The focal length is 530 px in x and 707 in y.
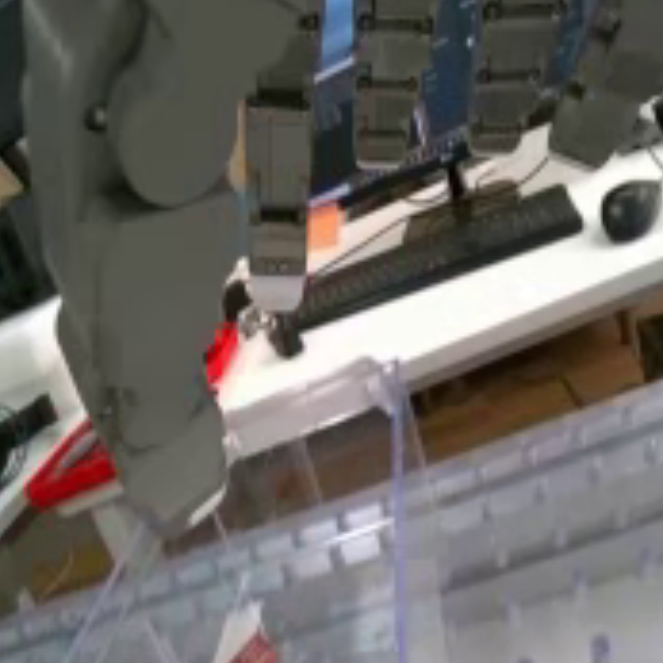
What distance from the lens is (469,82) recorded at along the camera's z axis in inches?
32.76

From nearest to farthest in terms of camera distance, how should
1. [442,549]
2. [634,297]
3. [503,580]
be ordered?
[503,580], [442,549], [634,297]

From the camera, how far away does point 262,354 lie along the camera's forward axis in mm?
762

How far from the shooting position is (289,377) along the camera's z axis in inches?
25.71

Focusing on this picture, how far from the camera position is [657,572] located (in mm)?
179

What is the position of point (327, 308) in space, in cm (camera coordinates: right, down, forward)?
(-0.4, -2.5, 75.9)

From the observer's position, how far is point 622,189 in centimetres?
57.7

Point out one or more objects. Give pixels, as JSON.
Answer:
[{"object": "clear container", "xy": [400, 549]}]

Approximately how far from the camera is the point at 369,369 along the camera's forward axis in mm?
234

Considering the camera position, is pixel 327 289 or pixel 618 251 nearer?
pixel 618 251

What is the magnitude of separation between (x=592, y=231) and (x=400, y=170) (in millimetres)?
347

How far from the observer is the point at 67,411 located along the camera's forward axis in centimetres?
86.1

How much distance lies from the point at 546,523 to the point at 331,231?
0.71 metres

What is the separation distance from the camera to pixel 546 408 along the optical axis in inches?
65.24

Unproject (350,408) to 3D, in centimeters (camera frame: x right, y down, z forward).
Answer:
(0.9, 2.6, 24.0)

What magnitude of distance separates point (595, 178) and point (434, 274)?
30.3 cm

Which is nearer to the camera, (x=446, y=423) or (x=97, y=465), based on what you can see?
(x=97, y=465)

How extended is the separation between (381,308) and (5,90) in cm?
83.0
